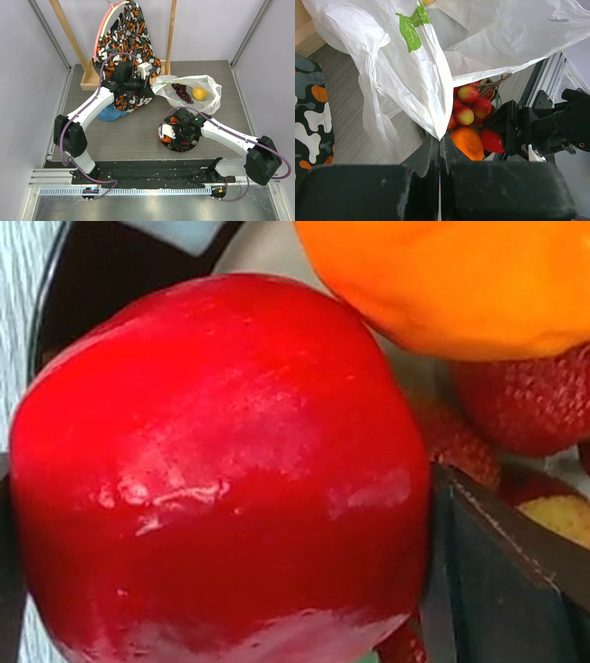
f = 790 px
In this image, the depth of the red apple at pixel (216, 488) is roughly 11 centimetres.
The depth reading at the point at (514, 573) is 10 centimetres.
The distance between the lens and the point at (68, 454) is 11 centimetres.
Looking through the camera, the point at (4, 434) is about 20 centimetres away.
